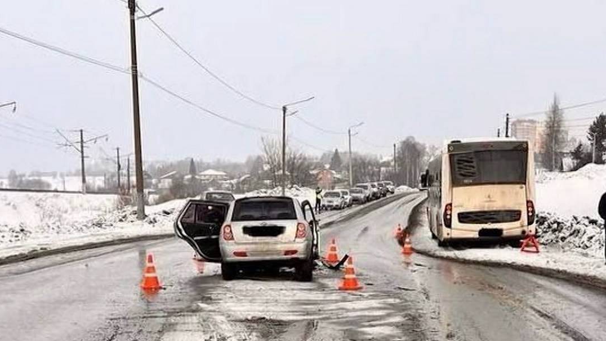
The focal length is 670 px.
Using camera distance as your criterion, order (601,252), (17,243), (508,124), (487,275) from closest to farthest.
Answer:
(487,275), (601,252), (17,243), (508,124)

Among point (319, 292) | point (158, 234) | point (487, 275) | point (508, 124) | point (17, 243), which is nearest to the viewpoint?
point (319, 292)

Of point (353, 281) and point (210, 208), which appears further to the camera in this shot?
point (210, 208)

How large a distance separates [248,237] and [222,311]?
2.93 m

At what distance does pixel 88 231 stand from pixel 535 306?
845 inches

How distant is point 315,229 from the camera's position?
42.2 feet

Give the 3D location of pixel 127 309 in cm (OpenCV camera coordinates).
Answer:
(-230, 183, 899)

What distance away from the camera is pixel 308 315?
27.1 ft

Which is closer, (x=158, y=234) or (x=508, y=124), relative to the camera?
(x=158, y=234)

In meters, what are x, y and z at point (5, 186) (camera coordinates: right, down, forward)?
(-33.47, 1.74, 77.08)

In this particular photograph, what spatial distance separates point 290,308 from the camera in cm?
875

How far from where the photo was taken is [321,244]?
19714 mm

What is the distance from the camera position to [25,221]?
3714 centimetres

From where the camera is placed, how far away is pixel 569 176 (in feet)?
146

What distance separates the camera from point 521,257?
14978 mm

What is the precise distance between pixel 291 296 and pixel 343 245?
9.83m

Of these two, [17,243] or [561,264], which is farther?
[17,243]

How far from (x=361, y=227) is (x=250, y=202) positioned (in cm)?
1582

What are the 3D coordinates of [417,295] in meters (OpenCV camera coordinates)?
(1.68, 1.83, 9.81)

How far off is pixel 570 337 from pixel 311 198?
138 ft

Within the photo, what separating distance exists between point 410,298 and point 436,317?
146 cm

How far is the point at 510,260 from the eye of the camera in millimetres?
14534

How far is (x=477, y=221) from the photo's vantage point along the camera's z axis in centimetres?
1705
